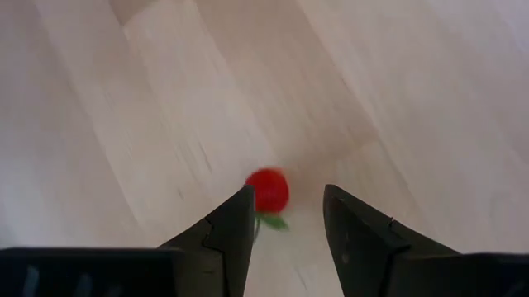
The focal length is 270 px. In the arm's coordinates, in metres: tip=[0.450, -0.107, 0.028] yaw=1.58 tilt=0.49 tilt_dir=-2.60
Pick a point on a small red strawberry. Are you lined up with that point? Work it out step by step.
Small red strawberry: at (269, 189)
Going straight down, the gripper lands at: (300, 192)
Offset right in the image ≈ -0.014 m
Offset up in the image ≈ 0.002 m
Image right, in the arm's axes = (cos(yaw), sin(yaw)) = (cos(1.58), sin(1.58)) = (-0.009, 1.000)
Image up, in the arm's axes = (-sin(yaw), cos(yaw)) = (-1.000, -0.009)
Move = offset right * image right + offset up * image up = -0.014 * (-0.009, 1.000) + 0.002 * (-1.000, -0.009) = (-0.002, -0.014) m
Target = tip + move = (0.450, -0.107) + (-0.002, -0.014) = (0.448, -0.121) m
Distance to move = sqrt((-0.002)^2 + (-0.014)^2) = 0.014 m
Lined up (within 0.02 m)? 0.014 < 0.02, so yes
